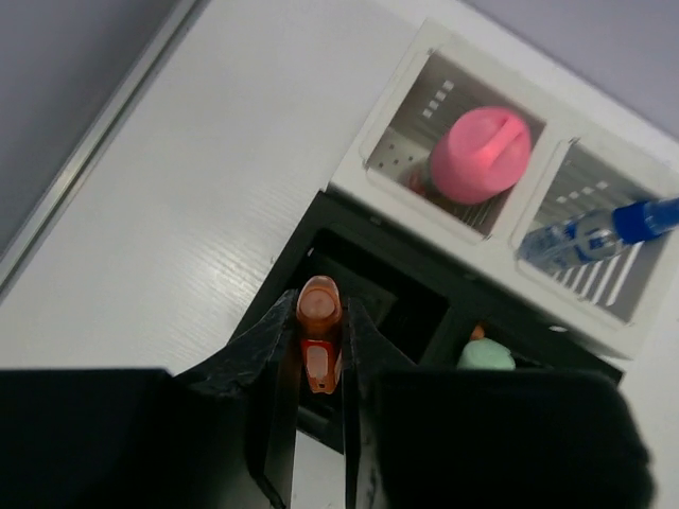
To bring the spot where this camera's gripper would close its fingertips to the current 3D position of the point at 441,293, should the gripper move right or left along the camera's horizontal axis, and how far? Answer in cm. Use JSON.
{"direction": "right", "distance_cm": 5.7}

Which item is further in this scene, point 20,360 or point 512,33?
point 512,33

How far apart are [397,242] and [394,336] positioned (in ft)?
0.316

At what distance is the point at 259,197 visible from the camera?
13.11 inches

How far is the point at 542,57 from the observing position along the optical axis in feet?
1.224

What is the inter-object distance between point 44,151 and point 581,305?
39.0 cm

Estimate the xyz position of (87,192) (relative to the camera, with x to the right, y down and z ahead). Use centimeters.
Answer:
(-19.4, -5.1, 31.9)

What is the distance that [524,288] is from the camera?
215 mm

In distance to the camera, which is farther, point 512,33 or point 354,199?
point 512,33

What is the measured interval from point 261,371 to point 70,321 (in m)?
0.297

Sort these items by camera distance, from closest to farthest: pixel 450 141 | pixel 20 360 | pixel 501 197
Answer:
pixel 450 141, pixel 501 197, pixel 20 360

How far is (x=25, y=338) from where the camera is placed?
12.01 inches

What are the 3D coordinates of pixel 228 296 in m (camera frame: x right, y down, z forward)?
(-0.086, 0.030, 0.324)

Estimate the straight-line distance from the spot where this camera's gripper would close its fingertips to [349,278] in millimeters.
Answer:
165

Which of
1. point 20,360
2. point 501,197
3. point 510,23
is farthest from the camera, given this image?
point 510,23

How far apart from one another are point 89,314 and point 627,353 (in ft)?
1.160

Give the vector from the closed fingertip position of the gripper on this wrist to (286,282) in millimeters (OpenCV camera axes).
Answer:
(-19, -5, 52)

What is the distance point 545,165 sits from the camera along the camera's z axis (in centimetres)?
22.3

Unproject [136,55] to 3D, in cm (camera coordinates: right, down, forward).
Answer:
(-17.7, -17.6, 35.9)

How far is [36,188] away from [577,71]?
47.1 cm

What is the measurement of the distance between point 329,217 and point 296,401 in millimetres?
108

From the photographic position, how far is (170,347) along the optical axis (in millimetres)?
316

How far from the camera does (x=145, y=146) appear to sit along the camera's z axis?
1.071ft

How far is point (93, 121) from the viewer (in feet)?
1.123

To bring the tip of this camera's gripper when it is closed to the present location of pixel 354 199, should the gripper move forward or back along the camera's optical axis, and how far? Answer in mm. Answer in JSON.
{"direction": "forward", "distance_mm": 62}

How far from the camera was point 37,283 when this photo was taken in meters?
0.309

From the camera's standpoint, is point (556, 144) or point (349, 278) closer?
point (556, 144)
